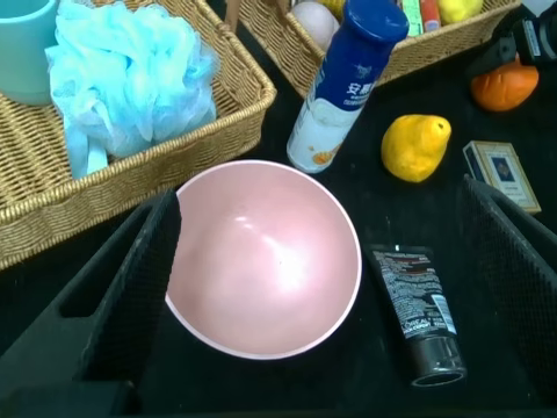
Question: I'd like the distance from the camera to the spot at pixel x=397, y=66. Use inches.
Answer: 18.5 in

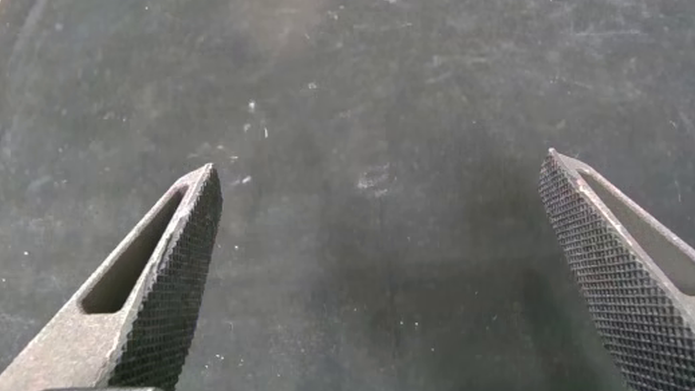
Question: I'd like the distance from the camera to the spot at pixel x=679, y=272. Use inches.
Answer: 3.2 in

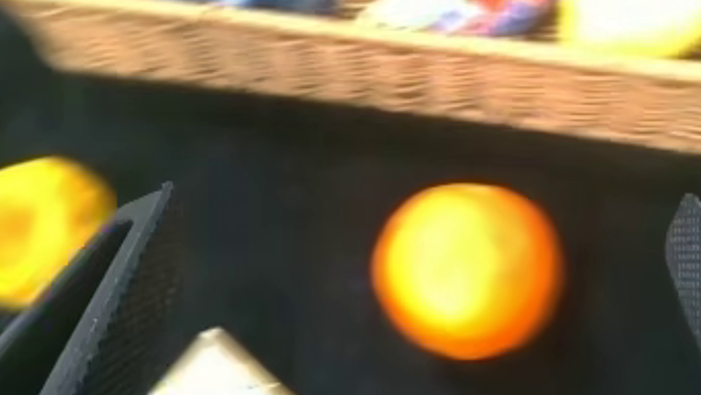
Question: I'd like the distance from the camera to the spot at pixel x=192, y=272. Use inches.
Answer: 13.0 in

